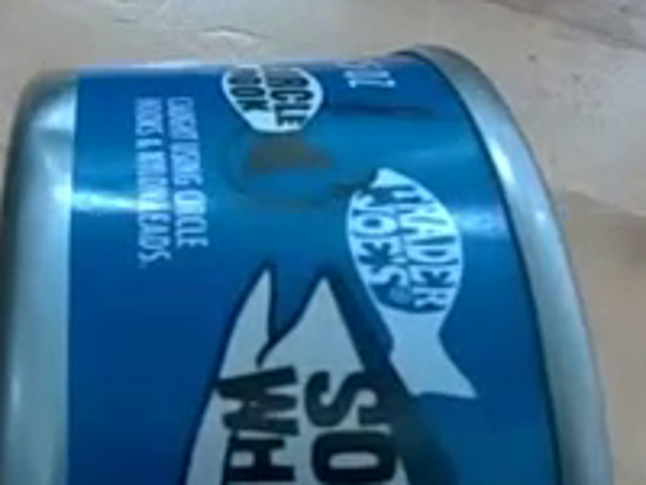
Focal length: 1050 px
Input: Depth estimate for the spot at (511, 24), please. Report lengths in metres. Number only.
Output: 0.195
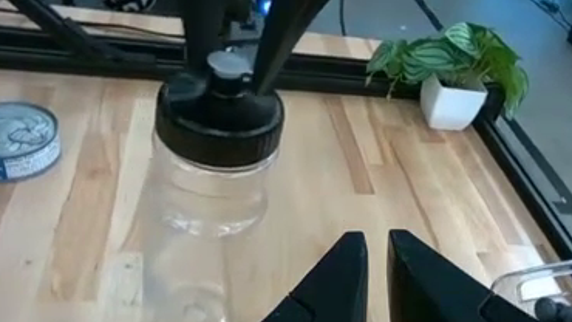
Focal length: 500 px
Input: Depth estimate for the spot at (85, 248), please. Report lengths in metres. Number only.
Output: 0.440
